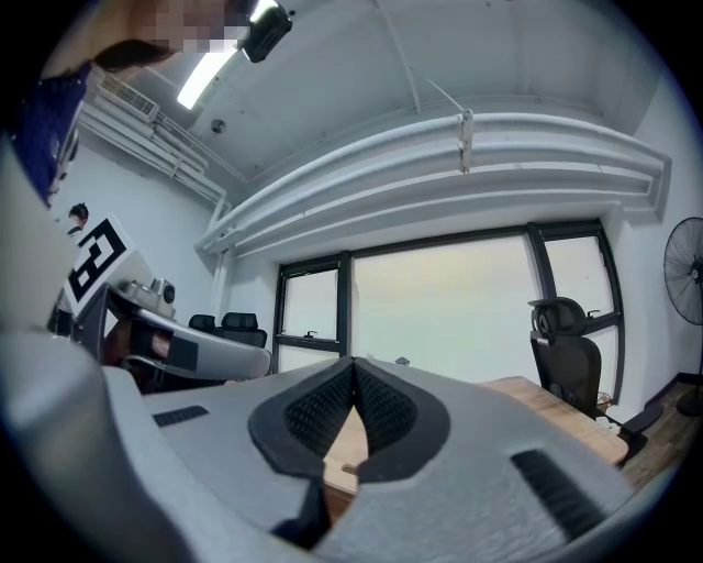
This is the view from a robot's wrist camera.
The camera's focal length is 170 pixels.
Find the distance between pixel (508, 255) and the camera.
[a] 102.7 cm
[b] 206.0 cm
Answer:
a
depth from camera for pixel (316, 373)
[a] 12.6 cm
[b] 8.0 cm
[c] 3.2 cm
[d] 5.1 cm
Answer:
b
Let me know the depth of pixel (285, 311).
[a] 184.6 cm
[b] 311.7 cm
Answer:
a
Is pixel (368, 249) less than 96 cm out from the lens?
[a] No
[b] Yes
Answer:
a
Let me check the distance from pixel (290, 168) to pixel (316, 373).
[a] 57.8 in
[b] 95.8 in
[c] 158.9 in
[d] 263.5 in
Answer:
b
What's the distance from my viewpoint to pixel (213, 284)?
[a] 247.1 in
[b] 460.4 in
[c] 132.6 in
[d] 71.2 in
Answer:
d
